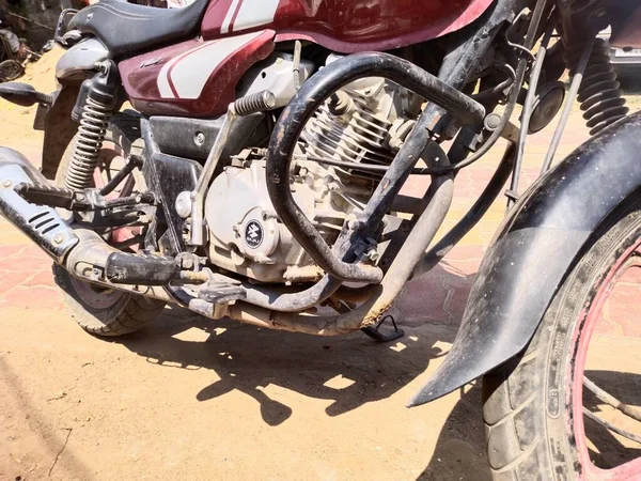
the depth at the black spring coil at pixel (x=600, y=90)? 1.52 meters.
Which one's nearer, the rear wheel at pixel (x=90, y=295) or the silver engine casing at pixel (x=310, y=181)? The silver engine casing.
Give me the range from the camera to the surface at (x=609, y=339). 1.89 meters.
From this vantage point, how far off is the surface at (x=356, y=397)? 1.68 meters.
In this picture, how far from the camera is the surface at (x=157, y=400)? 1.69 meters.
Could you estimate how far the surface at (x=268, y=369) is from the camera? 1.79 meters.
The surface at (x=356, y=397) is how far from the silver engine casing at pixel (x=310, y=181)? 0.52 meters.
